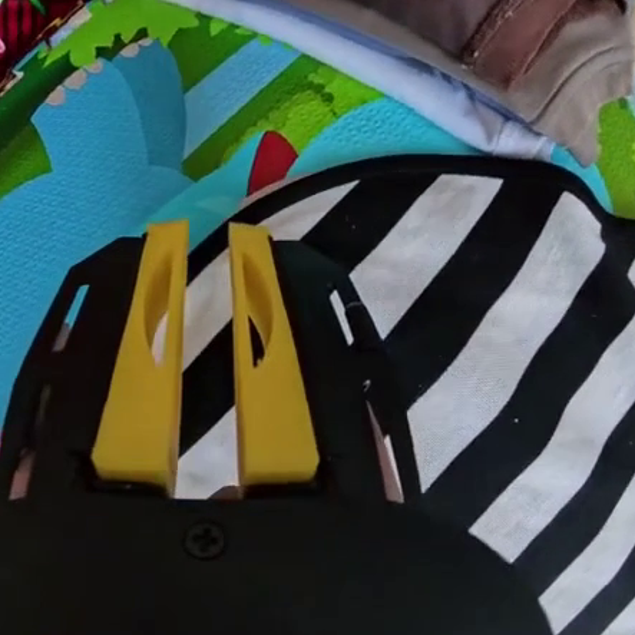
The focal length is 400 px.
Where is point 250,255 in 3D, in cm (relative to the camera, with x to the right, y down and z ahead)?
(-1.7, -1.5, 10.1)

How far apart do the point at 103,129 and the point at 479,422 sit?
0.338 metres

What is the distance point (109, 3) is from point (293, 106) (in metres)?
0.261

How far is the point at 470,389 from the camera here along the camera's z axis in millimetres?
223

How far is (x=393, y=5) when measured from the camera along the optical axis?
188 mm

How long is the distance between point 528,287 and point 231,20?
30.2 centimetres

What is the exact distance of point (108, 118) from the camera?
270 mm

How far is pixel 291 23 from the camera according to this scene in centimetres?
25.2

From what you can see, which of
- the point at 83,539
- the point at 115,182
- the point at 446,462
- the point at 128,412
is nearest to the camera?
the point at 83,539

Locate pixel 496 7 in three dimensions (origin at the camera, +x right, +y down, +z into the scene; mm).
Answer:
(108, -152, 168)

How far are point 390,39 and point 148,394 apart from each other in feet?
0.795

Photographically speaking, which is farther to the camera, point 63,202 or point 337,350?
point 63,202

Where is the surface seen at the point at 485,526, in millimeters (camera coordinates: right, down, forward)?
(99, 119, 212)

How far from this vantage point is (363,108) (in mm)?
259

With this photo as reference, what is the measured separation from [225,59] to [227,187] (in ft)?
0.394

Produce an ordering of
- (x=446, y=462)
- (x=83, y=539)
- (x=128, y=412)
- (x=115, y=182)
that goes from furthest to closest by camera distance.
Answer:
(x=115, y=182) → (x=446, y=462) → (x=128, y=412) → (x=83, y=539)

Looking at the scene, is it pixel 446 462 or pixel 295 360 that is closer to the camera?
pixel 295 360

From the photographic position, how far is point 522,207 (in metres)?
0.233

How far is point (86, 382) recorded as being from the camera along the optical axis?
0.067 meters

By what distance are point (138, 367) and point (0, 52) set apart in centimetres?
41.1

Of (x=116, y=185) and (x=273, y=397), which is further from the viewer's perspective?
(x=116, y=185)

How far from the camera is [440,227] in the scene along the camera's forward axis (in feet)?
0.776

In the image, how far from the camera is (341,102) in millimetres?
261
